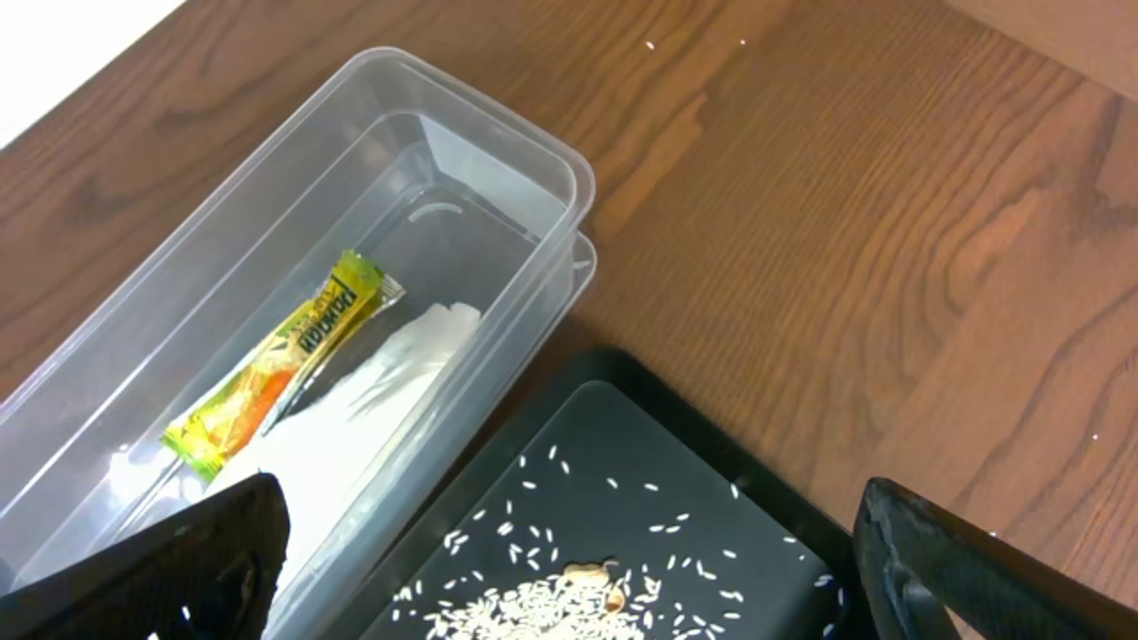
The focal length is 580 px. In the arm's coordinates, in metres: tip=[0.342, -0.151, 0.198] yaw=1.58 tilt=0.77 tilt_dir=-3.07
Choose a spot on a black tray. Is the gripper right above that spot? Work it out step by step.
Black tray: at (630, 436)
Where the gripper would land: (590, 525)
Offset right in the image ≈ 0.020 m
Offset up in the image ≈ 0.044 m
Image right, in the arm's axes = (cos(yaw), sin(yaw)) = (cos(1.58), sin(1.58)) = (-0.009, 1.000)
Image up, in the arm's axes = (-sin(yaw), cos(yaw)) = (-1.000, -0.009)
Move = offset right × image right + offset up × image up = 0.020 × (-0.009, 1.000) + 0.044 × (-1.000, -0.009) = (-0.044, 0.020) m
Target = tip + move = (0.342, -0.151) + (-0.044, 0.020) = (0.298, -0.131) m
Length of the move = √((-0.044)² + 0.020²) = 0.048 m
Lined up (within 0.02 m)? 0.048 ≥ 0.02, so no
